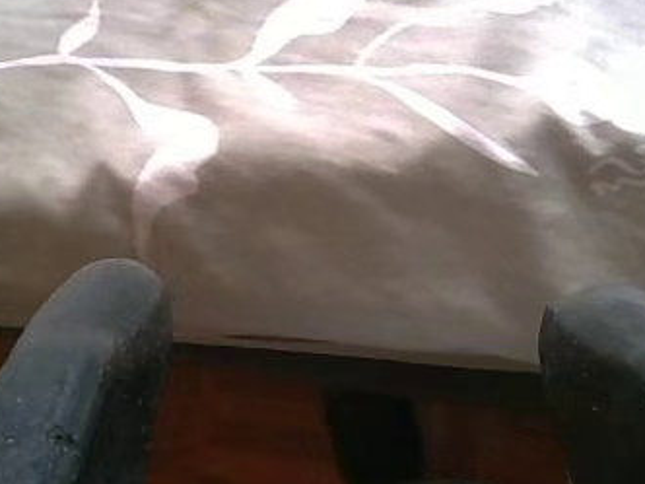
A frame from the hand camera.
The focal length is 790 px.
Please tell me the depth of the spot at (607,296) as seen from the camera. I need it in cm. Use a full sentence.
The distance from the camera to the spot at (607,296) comes out to 9.1 centimeters.
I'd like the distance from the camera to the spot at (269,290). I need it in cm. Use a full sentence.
The distance from the camera to the spot at (269,290) comes out to 26.3 centimeters.
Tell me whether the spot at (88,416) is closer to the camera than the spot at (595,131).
Yes
